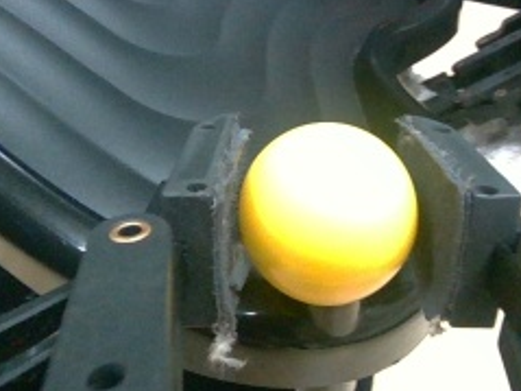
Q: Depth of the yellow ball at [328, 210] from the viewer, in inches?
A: 3
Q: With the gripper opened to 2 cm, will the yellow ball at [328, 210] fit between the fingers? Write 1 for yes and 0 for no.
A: 0
